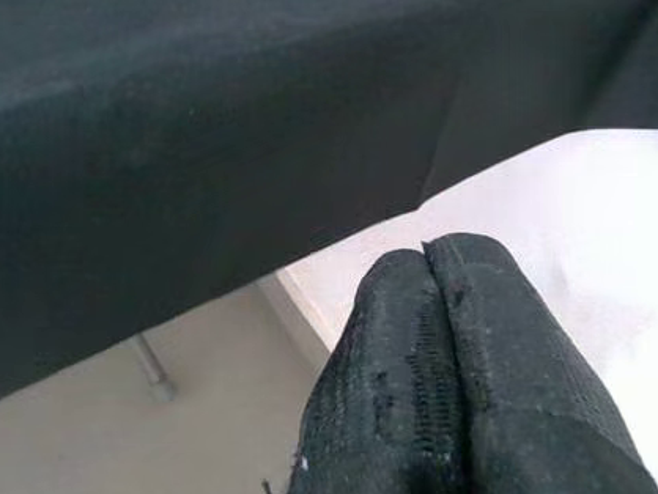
Depth to the surface at x=504, y=379, please.
1. 42.3 centimeters 2. 11.8 centimeters 3. 22.3 centimeters 4. 6.2 centimeters

4.

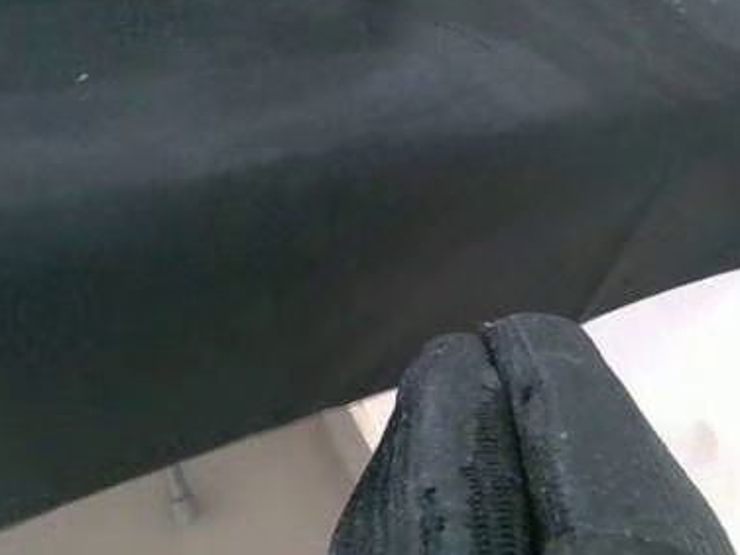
Depth to the surface at x=331, y=182, please.
1. 44.8 centimeters 2. 88.4 centimeters 3. 22.7 centimeters 4. 11.5 centimeters

3.

